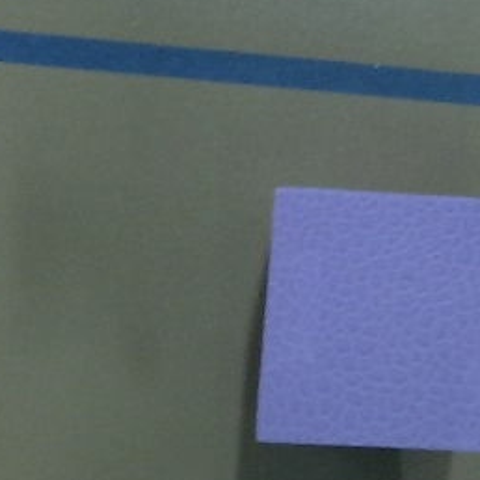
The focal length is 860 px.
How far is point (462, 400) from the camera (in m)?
0.211
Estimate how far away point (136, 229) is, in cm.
27.3
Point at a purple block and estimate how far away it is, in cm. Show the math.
Location: (391, 293)
Edges: (382, 444), (397, 194)
Apparent span = √((397 − 382)² + (444 − 194)²) = 250 px
True span ≈ 6.2 cm
Distance = focal length × true span ÷ apparent span = 860 × 6.2 ÷ 250 = 21.3 cm
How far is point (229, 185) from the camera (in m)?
0.275
